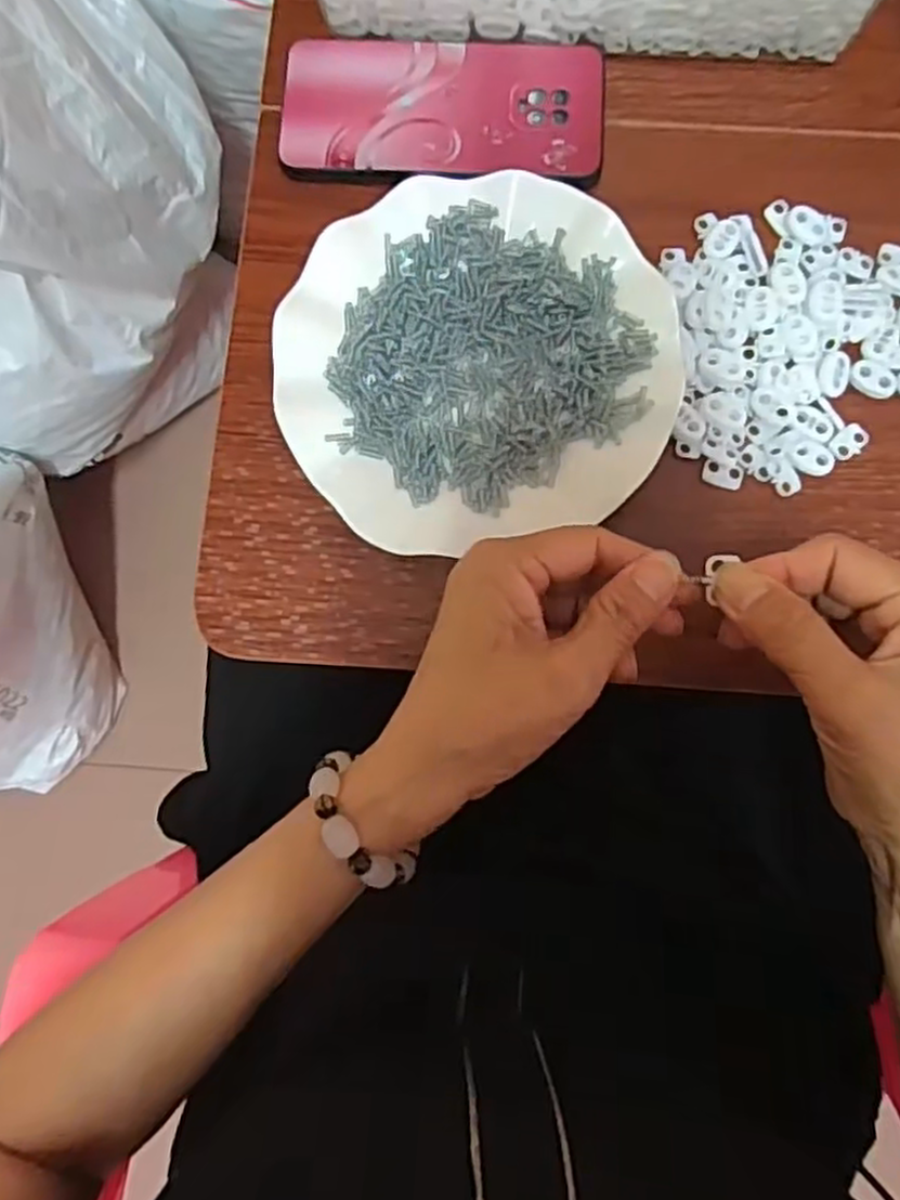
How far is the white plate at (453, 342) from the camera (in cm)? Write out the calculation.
Edge pixels: (272, 364), (684, 364)
Actual size parallel to the image plane ≈ 19.5 cm
Size in pixels = 684 − 272 = 412 px
Focal length ≈ 800 px
Depth = focal length × actual size / size in pixels = 800 × 19.5 / 412 = 37.9 cm
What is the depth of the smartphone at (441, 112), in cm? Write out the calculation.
Edge pixels: (283, 104), (604, 116)
Actual size parallel to the image plane ≈ 16.6 cm
Size in pixels = √((604 − 283)² + (116 − 104)²) = 321 px
Depth = focal length × actual size / size in pixels = 800 × 16.6 / 321 = 41.4 cm
